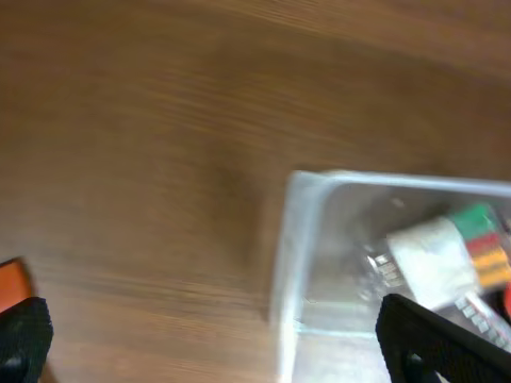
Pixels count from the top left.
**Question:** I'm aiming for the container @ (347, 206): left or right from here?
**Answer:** right

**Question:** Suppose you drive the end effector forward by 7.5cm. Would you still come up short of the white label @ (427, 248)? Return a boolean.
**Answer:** true

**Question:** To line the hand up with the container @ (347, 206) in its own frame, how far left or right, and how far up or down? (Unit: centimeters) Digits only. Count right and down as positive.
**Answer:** 12.1, 8.1

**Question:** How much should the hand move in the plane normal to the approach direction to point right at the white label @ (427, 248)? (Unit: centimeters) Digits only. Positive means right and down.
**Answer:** 17.5, 9.4

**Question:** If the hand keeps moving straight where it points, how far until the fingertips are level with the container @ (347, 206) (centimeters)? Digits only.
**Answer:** 21.1

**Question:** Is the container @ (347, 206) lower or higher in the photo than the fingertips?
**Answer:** higher

